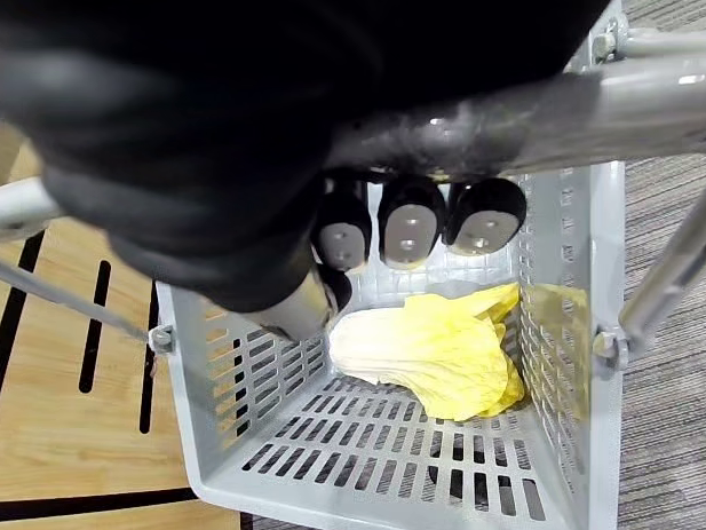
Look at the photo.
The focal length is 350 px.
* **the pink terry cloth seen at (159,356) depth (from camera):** not found
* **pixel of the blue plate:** no blue plate visible
